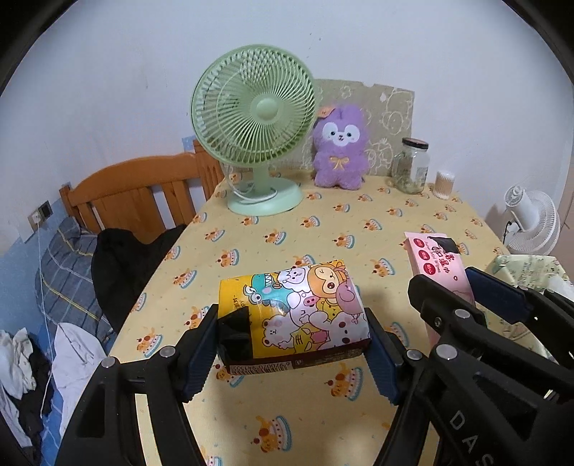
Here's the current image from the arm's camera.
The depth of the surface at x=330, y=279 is 4.5 inches.
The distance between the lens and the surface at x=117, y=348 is 8.3 inches.
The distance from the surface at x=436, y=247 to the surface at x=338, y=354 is 3.8 inches.
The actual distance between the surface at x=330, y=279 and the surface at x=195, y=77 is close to 26.7 inches.
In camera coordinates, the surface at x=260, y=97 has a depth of 10.7 inches.
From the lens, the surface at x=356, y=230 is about 15.4 inches away.
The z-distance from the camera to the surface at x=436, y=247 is 5.0 inches.
